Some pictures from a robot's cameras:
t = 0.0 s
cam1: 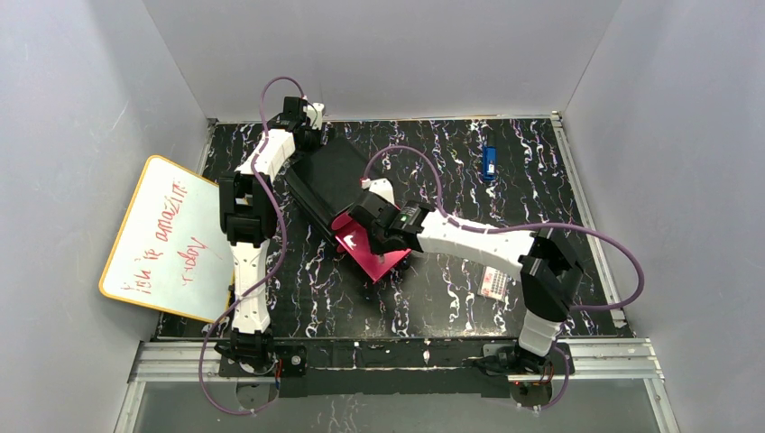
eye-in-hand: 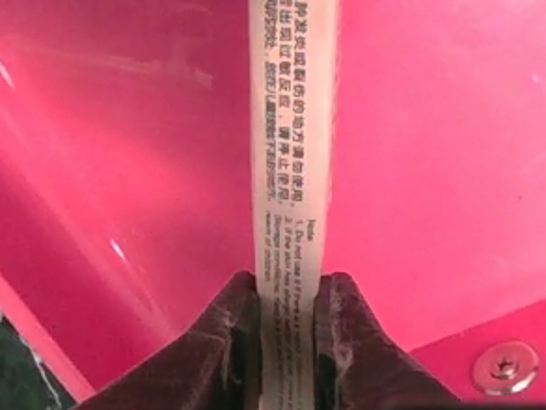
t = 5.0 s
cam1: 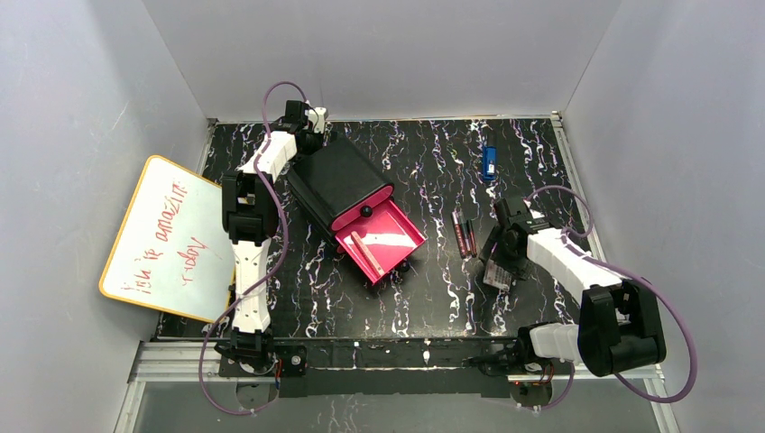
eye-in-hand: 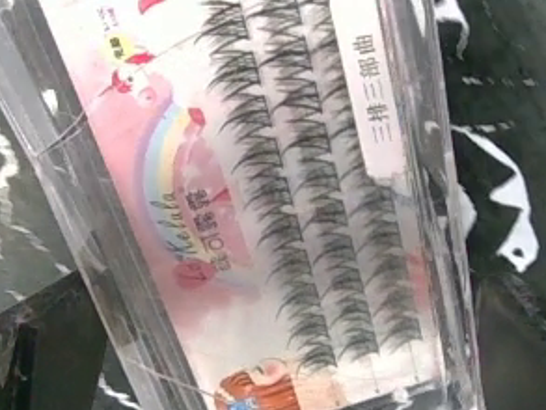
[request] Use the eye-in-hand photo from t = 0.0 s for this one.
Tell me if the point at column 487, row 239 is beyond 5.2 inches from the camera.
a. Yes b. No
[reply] a
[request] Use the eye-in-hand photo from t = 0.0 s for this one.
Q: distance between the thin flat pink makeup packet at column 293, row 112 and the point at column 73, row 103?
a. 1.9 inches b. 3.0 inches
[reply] b
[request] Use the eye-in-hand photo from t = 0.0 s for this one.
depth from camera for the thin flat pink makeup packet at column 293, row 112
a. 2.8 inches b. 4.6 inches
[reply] b
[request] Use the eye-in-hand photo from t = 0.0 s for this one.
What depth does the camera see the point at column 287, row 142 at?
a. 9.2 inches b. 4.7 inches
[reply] b
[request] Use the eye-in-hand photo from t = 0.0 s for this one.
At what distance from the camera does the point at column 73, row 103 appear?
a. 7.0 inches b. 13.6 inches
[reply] a
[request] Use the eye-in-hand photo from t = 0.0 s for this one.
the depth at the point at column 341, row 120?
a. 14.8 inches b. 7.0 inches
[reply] b
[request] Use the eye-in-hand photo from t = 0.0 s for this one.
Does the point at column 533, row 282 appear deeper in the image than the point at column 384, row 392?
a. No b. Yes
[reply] b
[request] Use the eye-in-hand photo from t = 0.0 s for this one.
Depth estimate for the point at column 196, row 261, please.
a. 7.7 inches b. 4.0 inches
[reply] a
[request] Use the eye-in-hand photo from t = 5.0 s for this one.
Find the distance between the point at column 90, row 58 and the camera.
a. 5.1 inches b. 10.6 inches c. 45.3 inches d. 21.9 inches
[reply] a
